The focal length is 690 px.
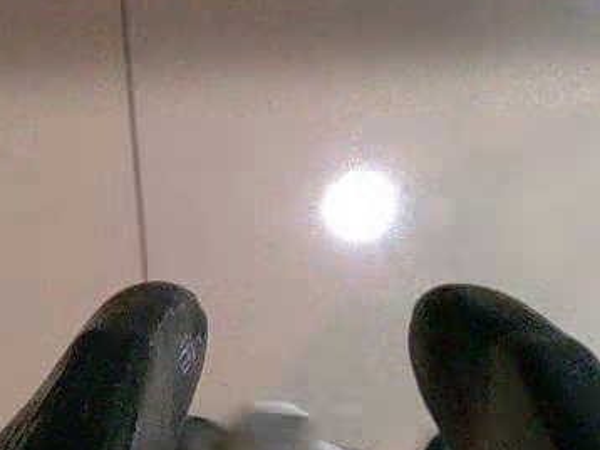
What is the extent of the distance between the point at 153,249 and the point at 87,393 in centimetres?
55.4

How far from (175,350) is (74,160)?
1.835 feet

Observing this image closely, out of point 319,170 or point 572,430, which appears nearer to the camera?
point 572,430

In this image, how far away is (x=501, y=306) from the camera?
9.1 centimetres

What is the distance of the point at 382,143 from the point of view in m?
0.691

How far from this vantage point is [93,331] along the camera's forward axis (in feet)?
0.256

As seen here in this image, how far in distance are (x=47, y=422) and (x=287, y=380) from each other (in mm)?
565

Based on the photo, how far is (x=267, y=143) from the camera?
2.141ft

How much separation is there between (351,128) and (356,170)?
1.70 inches

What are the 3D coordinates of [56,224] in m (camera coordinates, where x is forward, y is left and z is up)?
(0.591, 0.216, 0.001)

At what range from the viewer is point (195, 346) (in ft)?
0.312

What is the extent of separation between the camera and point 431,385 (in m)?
0.099

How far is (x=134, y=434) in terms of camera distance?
0.210 ft

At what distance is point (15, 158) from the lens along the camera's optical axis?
59.1 centimetres

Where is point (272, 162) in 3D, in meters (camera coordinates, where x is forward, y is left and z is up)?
(0.651, 0.027, 0.059)

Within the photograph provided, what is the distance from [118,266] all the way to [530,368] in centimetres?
55.7

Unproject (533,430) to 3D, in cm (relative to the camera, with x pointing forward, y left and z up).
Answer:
(7.0, -2.4, -2.1)

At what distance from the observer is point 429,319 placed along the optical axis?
10.1cm

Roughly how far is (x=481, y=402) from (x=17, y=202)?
1.880ft
